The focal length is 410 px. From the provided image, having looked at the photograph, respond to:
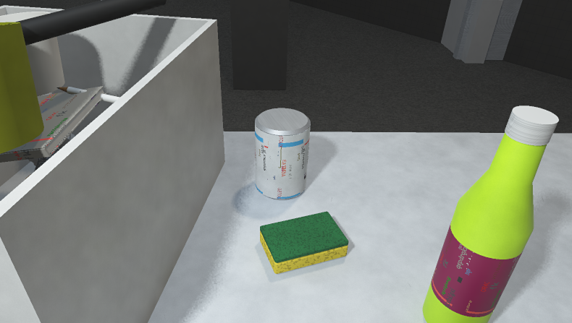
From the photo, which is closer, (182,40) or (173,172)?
(173,172)

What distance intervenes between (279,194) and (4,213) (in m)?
0.384

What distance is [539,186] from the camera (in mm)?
625

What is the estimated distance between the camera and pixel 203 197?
0.552m

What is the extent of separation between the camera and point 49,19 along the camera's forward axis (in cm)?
39.6

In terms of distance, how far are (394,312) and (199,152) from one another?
0.292 metres

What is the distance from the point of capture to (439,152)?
0.699 meters

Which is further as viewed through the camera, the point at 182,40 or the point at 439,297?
the point at 182,40

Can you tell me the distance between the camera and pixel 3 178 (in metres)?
0.579

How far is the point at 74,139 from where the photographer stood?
0.882ft

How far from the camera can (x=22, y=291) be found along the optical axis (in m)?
0.228

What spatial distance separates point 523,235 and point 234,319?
0.895ft

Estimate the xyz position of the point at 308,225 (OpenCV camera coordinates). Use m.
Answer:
(0.027, 0.077, 0.498)

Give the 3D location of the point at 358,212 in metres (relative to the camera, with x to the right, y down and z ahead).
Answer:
(0.098, 0.069, 0.560)

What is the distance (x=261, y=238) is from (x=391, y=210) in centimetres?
18.9

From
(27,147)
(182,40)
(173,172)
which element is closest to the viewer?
(27,147)

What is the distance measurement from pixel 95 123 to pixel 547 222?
1.851ft

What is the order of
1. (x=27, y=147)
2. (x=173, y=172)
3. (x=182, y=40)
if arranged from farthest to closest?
(x=182, y=40) → (x=173, y=172) → (x=27, y=147)

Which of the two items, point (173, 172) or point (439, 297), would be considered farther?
point (173, 172)

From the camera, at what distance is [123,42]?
558 mm

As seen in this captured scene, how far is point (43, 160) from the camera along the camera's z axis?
1.320 feet

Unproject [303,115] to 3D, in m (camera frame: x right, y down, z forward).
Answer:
(0.024, -0.062, 0.555)

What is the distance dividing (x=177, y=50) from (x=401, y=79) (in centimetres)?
239.7
